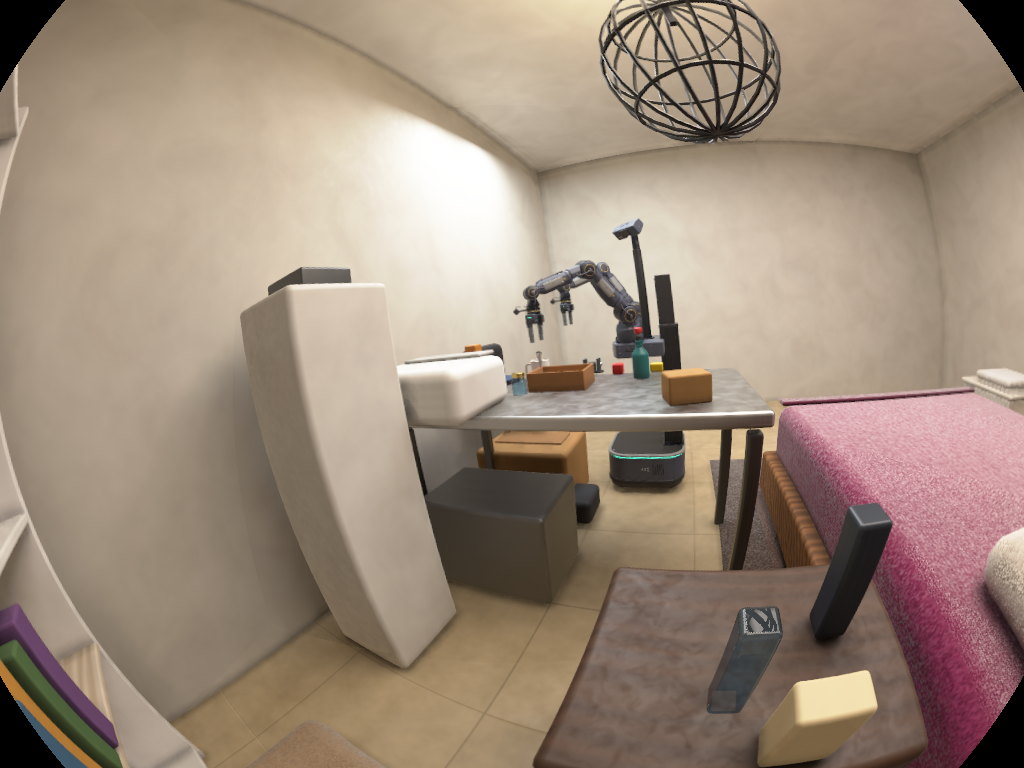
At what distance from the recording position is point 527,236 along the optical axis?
333.0 centimetres

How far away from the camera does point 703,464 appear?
2142 millimetres

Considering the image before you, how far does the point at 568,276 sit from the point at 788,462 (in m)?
1.39

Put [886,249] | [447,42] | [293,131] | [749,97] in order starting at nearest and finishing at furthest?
[293,131] → [447,42] → [749,97] → [886,249]

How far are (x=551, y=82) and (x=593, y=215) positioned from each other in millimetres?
1778

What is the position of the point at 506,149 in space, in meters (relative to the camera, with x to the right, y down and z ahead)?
(-0.054, -2.321, 2.991)

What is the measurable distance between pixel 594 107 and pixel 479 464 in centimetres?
292.7

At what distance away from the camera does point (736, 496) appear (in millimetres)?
1647

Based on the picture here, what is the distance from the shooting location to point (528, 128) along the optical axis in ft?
8.60

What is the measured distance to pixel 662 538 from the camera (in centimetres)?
148.9

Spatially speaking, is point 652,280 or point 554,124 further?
point 652,280

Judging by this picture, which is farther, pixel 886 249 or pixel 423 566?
pixel 886 249

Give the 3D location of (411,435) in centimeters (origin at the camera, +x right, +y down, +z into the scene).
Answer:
(-40.5, 20.8, 138.5)

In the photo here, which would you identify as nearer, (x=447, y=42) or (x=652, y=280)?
(x=447, y=42)

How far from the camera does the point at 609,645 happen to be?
434 millimetres

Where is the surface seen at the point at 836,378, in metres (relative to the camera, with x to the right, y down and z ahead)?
(3.512, -0.060, 2.711)

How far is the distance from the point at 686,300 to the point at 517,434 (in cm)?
244.3

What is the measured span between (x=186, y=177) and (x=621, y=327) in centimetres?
209.8

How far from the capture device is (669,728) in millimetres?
261

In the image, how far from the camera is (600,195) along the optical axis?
3.47 meters

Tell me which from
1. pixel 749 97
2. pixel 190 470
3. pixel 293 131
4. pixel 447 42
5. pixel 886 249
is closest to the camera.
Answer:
pixel 190 470

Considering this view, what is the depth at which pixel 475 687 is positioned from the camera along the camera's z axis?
83.7 cm

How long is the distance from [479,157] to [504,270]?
39.70 inches
